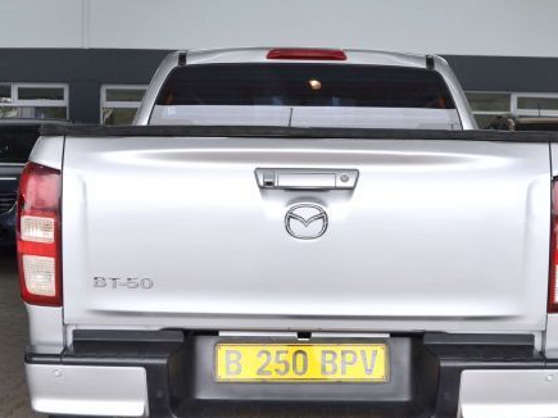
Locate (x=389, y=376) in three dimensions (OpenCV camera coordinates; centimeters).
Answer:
(37, 55, 317)

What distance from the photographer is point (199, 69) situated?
4666mm

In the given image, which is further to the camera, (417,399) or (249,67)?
(249,67)

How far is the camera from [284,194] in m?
3.12

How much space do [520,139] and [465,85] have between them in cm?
1519

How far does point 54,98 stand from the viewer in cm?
1819

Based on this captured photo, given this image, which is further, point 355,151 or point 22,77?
point 22,77

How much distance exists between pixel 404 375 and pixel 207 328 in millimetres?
674

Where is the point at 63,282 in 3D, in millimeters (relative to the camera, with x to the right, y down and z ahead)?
(-694, 238, 3118)

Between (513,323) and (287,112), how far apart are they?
1782 mm

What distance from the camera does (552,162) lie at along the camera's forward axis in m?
3.13

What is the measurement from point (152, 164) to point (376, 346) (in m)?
0.94

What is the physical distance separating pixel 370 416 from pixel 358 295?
0.40 meters

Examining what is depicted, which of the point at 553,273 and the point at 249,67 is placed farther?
the point at 249,67

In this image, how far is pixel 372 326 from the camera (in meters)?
3.16

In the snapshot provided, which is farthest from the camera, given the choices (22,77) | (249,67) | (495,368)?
(22,77)

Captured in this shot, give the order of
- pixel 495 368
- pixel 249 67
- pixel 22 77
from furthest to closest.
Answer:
pixel 22 77
pixel 249 67
pixel 495 368

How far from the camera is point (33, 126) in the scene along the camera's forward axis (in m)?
11.7

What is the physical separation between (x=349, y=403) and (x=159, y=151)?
1025 millimetres

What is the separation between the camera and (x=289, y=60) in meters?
4.58

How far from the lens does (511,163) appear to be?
3113 mm

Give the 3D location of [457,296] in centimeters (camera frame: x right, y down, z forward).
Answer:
(58, 29, 311)

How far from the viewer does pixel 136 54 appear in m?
17.8
